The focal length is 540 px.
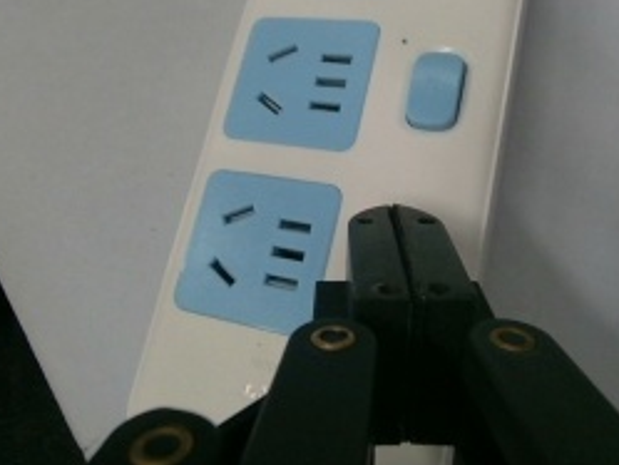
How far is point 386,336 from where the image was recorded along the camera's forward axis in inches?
2.88

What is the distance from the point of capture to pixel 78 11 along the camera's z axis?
0.664 feet

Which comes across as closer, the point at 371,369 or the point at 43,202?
the point at 371,369

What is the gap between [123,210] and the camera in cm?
17.4

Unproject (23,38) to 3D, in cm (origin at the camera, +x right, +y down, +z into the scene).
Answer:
(-10.9, -7.4, 20.8)

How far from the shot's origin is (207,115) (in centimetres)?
17.2

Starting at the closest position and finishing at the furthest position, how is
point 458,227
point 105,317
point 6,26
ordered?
point 458,227, point 105,317, point 6,26

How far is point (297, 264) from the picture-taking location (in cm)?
11.9

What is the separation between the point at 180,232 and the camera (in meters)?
0.130

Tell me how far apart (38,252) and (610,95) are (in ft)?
0.582

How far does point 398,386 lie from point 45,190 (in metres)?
0.154

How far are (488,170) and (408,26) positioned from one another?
40 millimetres

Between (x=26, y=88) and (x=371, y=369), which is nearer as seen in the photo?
(x=371, y=369)

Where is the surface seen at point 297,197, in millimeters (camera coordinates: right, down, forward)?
(-3, -8, 122)

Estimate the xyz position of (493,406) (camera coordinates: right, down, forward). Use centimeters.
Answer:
(2.1, 1.9, 6.0)

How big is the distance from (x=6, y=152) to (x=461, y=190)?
16.4 cm

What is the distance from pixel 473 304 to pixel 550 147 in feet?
0.273

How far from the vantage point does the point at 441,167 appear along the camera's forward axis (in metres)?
0.114

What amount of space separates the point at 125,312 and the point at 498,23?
0.425ft

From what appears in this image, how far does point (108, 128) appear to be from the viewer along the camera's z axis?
184mm

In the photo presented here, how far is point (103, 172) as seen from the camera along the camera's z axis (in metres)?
0.180

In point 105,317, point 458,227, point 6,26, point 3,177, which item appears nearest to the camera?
point 458,227

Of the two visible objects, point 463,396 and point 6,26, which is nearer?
point 463,396
